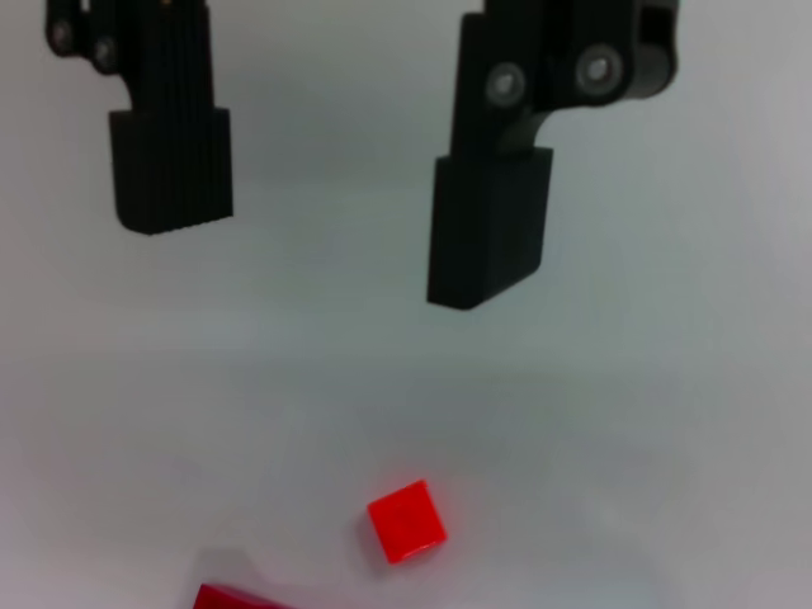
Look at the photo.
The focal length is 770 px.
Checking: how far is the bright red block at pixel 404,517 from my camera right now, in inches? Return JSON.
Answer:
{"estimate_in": 7.5}
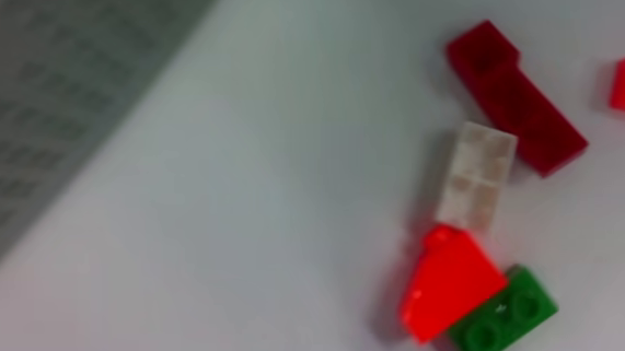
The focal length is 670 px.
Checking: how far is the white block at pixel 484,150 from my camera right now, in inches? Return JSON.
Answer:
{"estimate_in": 8.0}
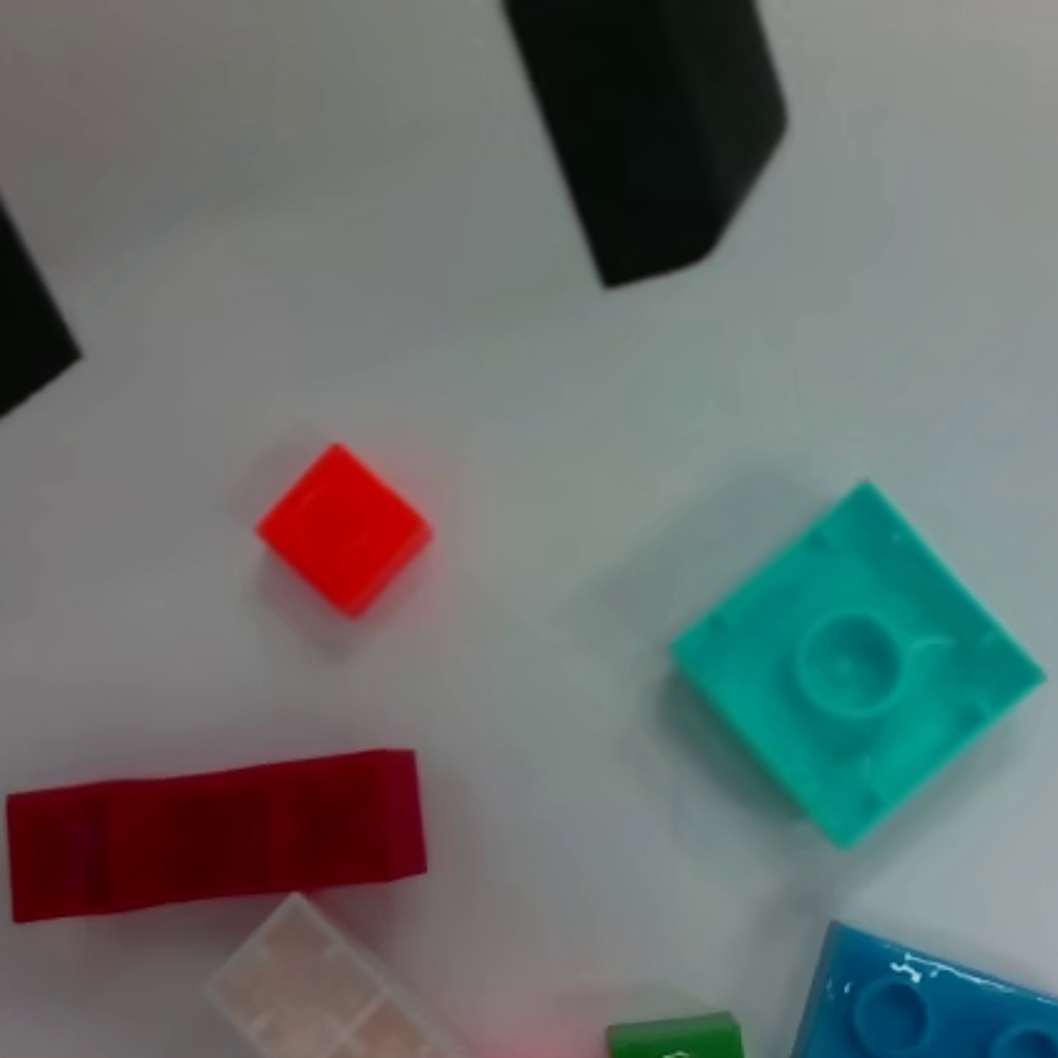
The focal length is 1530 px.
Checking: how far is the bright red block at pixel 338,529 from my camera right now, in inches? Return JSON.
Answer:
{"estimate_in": 7.4}
